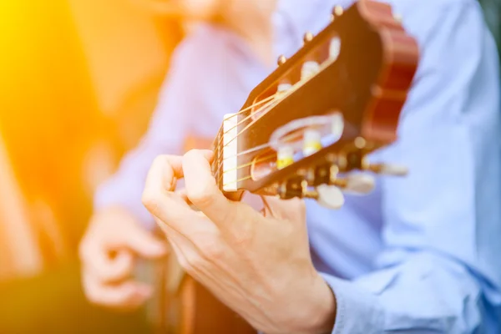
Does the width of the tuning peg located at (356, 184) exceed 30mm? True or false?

False

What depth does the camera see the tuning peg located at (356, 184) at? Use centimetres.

Roughly 49.8cm

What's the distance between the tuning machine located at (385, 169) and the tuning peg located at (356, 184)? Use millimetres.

Roughly 24mm

